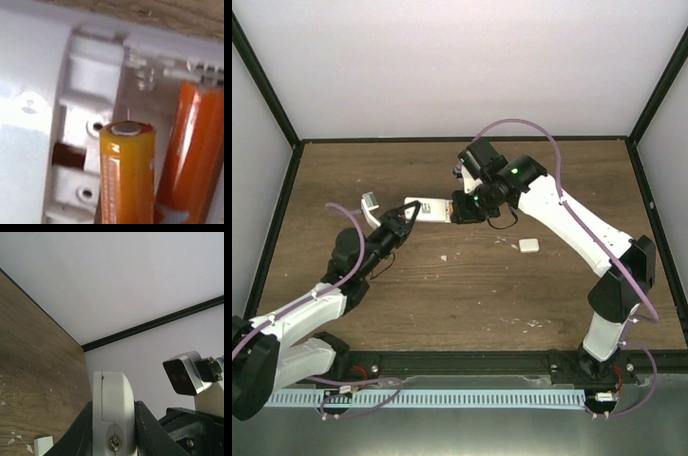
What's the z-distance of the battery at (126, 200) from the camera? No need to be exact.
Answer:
8 cm
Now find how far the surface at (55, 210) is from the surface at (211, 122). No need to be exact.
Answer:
4 cm
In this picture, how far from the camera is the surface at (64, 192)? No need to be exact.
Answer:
10 cm
